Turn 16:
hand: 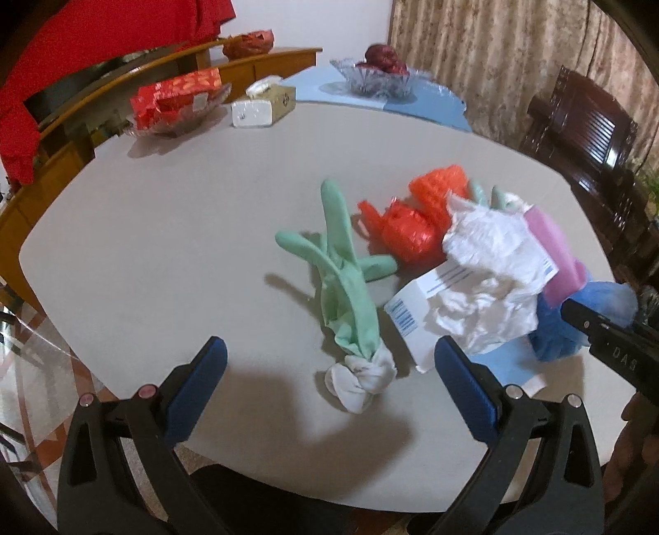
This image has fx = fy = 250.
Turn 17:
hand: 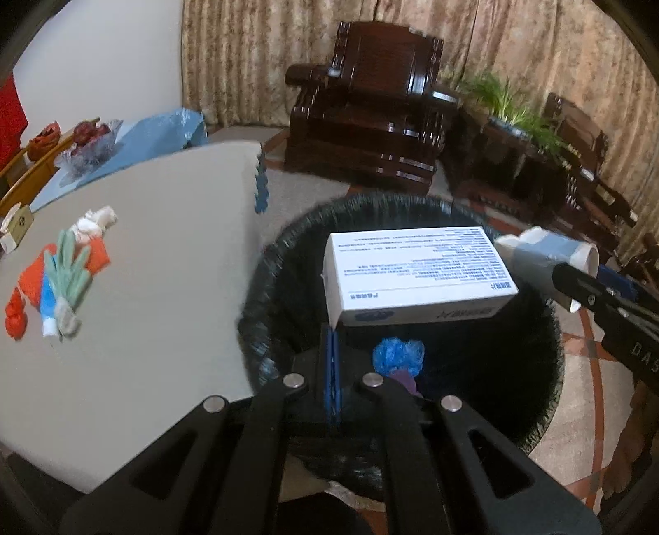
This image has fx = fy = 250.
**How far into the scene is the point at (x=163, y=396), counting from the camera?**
15.8 cm

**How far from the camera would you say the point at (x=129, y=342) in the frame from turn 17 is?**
18.2 cm

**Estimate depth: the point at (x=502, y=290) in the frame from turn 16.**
12.6 cm

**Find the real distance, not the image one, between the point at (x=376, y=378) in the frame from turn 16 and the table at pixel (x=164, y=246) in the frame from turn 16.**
24.5 cm

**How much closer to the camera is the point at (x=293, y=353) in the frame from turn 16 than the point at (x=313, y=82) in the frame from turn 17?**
82.4 cm

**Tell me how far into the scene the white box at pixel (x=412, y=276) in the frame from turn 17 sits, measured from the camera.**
11.7 cm

